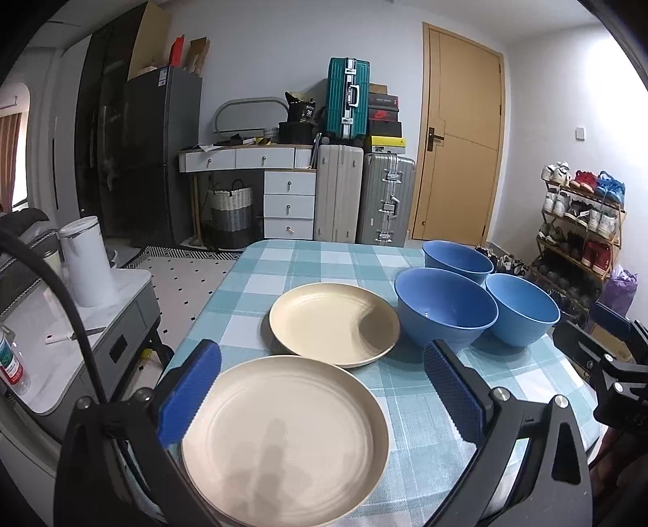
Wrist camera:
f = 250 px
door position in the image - (457, 142)
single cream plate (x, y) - (333, 324)
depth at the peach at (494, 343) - no peach in view
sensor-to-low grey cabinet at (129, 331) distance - 51cm
